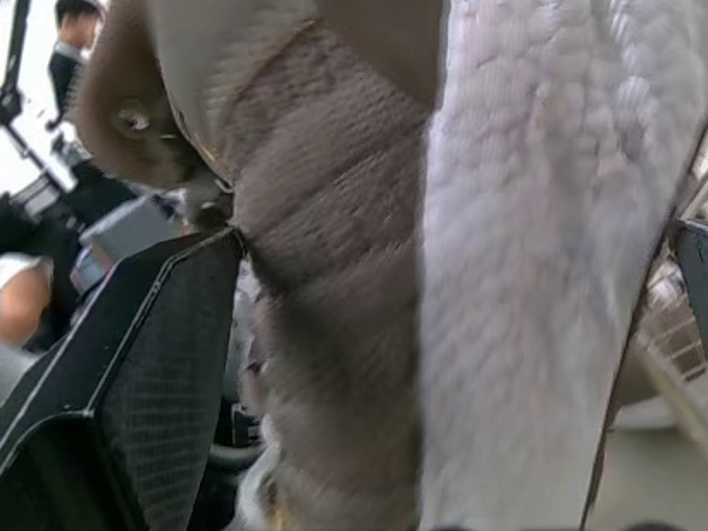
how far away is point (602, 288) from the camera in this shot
It's roughly 8.6 cm from the lens.
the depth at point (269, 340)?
Point (269, 340) sits about 10.7 cm away.
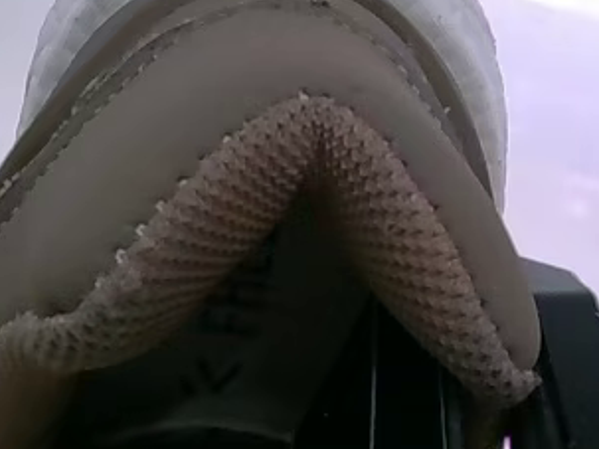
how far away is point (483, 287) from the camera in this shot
It's roughly 6.5 cm from the lens.
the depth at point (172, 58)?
Point (172, 58) sits about 6.8 cm away.
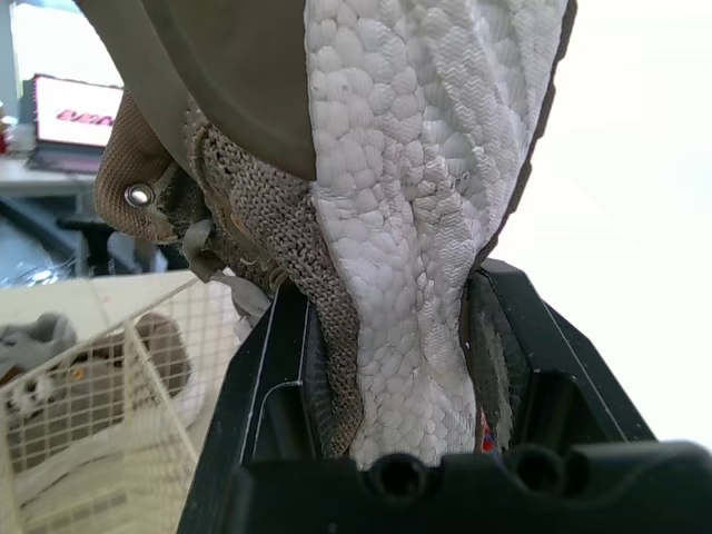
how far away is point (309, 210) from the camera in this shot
It's roughly 7.2 cm from the lens.
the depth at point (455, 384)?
Point (455, 384) sits about 9.8 cm away.
